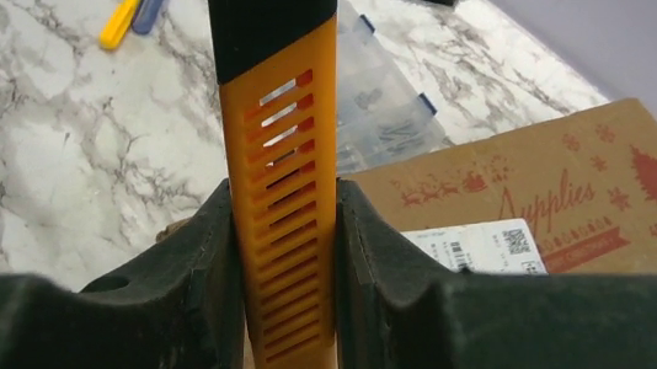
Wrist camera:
- the box located at (609, 196) lateral offset relative to the gripper: right by 0.228 meters
- the box located at (609, 196) along-axis distance ahead of gripper: 0.112 meters
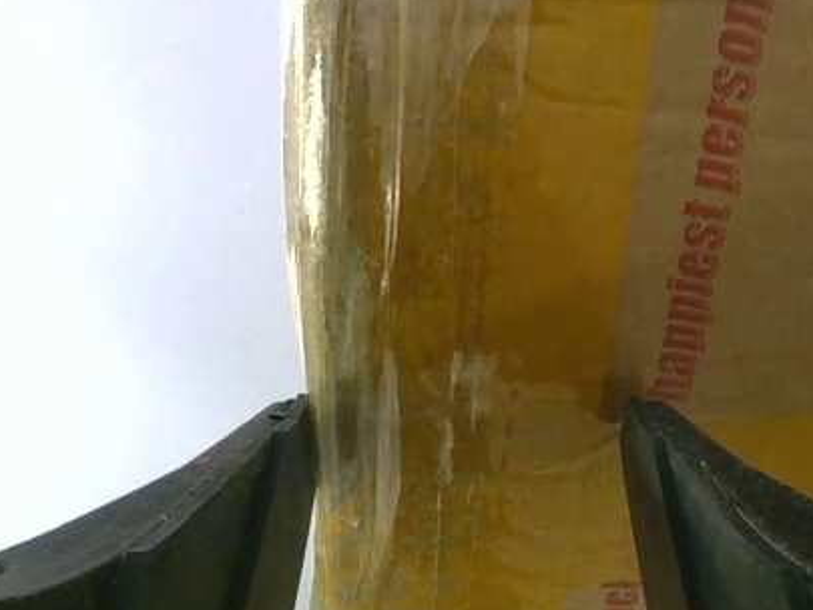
- the box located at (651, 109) lateral offset relative to the gripper: right by 0.029 meters
- the box along-axis distance ahead of gripper: 0.024 meters
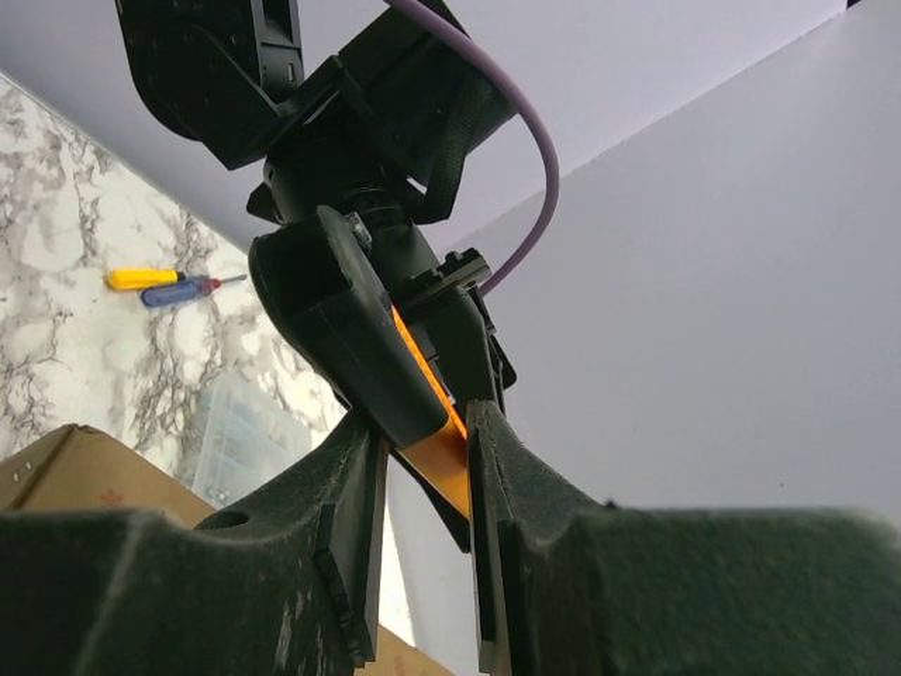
- the box located at (76, 468) lateral offset relative to the gripper: left by 0.189 meters
- the box located at (76, 468) along-axis distance ahead of gripper: 0.052 meters
